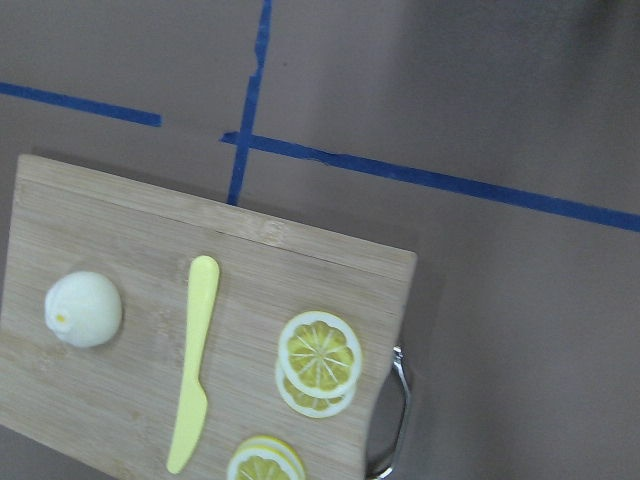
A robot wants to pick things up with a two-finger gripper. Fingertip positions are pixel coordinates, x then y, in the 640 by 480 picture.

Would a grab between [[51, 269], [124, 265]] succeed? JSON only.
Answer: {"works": false, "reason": "slips"}

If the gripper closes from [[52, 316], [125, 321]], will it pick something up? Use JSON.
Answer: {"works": true}

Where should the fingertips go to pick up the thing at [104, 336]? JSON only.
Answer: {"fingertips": [[76, 258], [101, 357]]}

